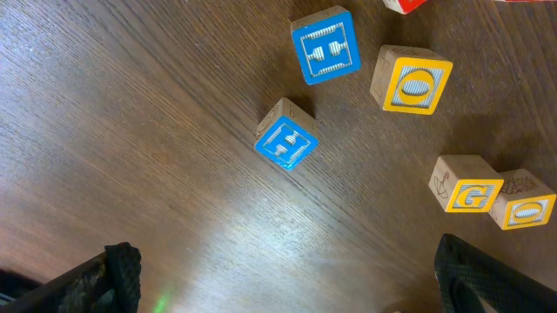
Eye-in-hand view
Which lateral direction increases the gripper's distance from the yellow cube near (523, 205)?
left

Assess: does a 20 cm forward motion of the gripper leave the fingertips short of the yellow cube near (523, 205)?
no

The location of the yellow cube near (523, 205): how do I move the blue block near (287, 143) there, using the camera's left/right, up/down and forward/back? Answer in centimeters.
16.6 cm right, 4.3 cm down and 2.1 cm forward

